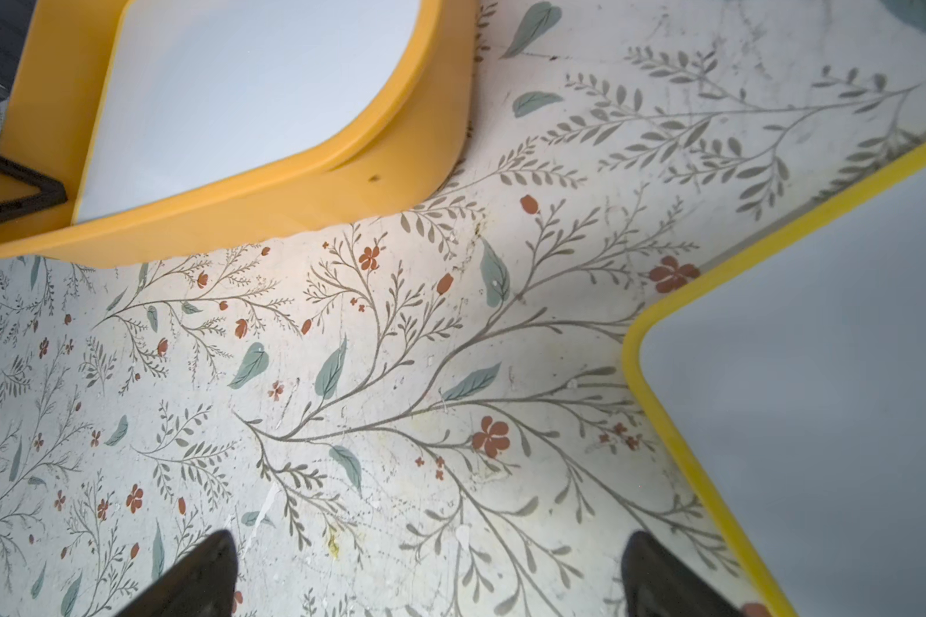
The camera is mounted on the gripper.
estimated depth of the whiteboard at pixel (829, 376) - 123 millimeters.
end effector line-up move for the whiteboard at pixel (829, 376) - 123 millimeters to the right, 22 millimeters up.
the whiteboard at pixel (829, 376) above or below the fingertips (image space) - Above.
